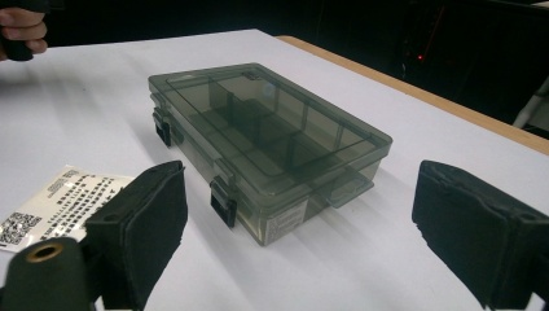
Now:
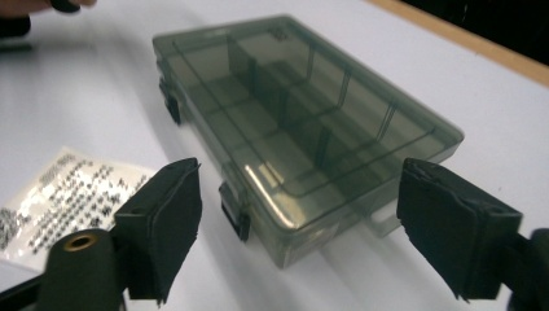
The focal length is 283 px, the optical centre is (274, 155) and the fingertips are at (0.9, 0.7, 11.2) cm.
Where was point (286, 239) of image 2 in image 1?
[267, 206]
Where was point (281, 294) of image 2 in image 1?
[264, 265]
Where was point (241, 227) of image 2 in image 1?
[229, 212]
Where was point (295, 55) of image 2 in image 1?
[264, 93]
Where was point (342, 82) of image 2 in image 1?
[302, 111]
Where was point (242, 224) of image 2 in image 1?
[230, 209]
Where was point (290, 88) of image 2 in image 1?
[262, 119]
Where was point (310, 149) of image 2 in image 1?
[280, 161]
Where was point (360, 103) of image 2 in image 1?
[317, 126]
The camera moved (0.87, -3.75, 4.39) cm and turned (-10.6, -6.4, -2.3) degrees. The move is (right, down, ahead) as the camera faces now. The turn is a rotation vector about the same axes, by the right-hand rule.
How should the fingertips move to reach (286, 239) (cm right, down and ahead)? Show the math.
Match in image 1: (267, 206)
Lens distortion: small
Without the rotation = (267, 206) rotated by (10.6, 6.4, 2.3) degrees = (298, 153)
Disparity in y = 153 - 239 = -86 px
Pixels from centre = 153 - 155 = -2 px
Depth = (focal length * move down - pixels from centre * move ahead) / disparity = (283 * (-3.75) - (-2) * 4.39) / (-86) = (-1061.25 - (-8.78)) / (-86) = -1052.47 / (-86) = 12.2 cm
Right of the camera = (x - centre x) * depth / focal length = (286 - 274) * 12.2 / 283 = 0.5 cm
Down from the camera = (y - centre y) * depth / focal length = (239 - 155) * 12.2 / 283 = 3.6 cm
From the fingertips = (right, down, depth) - fingertips = (0.5, 3.6, 12.2) - (0.9, 0.7, 11.2) = (-0.4, 2.9, 1.0) cm
Is that point where the fingertips would close? no
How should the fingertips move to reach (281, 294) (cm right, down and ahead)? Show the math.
Match in image 1: (264, 265)
Lens distortion: small
Without the rotation = (264, 265) rotated by (10.6, 6.4, 2.3) degrees = (292, 208)
Disparity in y = 208 - 294 = -86 px
Pixels from centre = 208 - 155 = 53 px
Depth = (focal length * move down - pixels from centre * move ahead) / disparity = (283 * (-3.75) - 53 * 4.39) / (-86) = (-1061.25 - 232.67) / (-86) = -1293.92 / (-86) = 15.0 cm
Right of the camera = (x - centre x) * depth / focal length = (281 - 274) * 15.0 / 283 = 0.4 cm
Down from the camera = (y - centre y) * depth / focal length = (294 - 155) * 15.0 / 283 = 7.4 cm
From the fingertips = (right, down, depth) - fingertips = (0.4, 7.4, 15.0) - (0.9, 0.7, 11.2) = (-0.5, 6.7, 3.8) cm
Is that point where the fingertips would close? no
